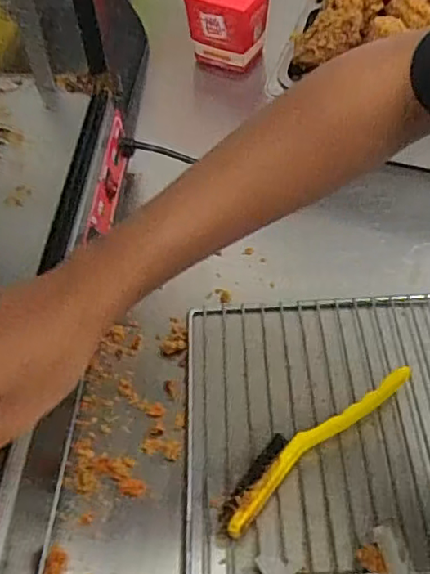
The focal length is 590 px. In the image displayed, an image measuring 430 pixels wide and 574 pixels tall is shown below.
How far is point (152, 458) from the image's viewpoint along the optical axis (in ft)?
1.788

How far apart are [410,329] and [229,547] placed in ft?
0.943

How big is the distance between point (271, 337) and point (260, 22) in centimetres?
49.6

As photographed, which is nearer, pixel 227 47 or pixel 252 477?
pixel 252 477

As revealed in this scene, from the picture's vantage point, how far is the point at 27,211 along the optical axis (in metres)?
0.560

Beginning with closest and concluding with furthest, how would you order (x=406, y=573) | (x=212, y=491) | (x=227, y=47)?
(x=406, y=573) < (x=212, y=491) < (x=227, y=47)

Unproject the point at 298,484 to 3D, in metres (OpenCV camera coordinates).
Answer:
(0.075, 0.175, 0.523)

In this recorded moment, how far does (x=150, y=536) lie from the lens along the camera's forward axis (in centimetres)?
50.8

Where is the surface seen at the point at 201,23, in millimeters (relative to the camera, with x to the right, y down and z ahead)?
(-19, -383, 842)

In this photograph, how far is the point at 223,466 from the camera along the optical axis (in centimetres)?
53.7

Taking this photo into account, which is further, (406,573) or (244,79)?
(244,79)

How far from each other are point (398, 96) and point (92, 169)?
367 millimetres

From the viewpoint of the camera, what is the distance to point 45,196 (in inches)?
22.49

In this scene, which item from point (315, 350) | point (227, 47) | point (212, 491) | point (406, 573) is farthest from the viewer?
point (227, 47)

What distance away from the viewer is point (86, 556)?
0.501m

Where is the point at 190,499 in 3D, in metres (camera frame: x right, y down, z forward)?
(-0.020, 0.186, 0.523)

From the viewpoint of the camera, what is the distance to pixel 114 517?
518mm

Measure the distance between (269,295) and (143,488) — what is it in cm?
23.6

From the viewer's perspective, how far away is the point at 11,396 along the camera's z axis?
31.9 cm

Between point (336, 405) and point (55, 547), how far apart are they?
276 mm

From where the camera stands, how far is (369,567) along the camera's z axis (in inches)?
18.16

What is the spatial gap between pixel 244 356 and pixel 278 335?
0.044 m
